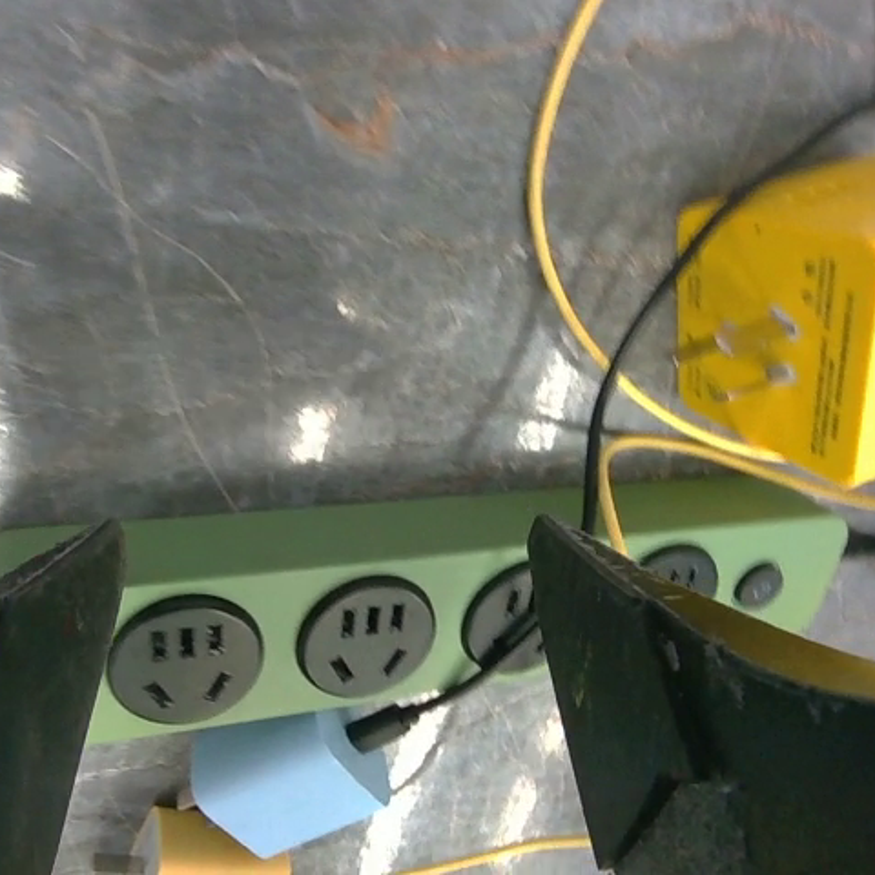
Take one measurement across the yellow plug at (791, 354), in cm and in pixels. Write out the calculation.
True span ~ 7.2 cm
Endpoints: (791, 175), (791, 460)
Apparent span = 460 - 175 = 285 px
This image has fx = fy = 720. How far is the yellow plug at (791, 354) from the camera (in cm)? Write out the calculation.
Distance = focal length * true span / apparent span = 720 * 7.2 / 285 = 18.2 cm
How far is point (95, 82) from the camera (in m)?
0.14
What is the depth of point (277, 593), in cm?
16.9
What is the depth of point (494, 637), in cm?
19.0
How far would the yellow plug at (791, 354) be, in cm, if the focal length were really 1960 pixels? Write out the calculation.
Distance = focal length * true span / apparent span = 1960 * 7.2 / 285 = 49.5 cm
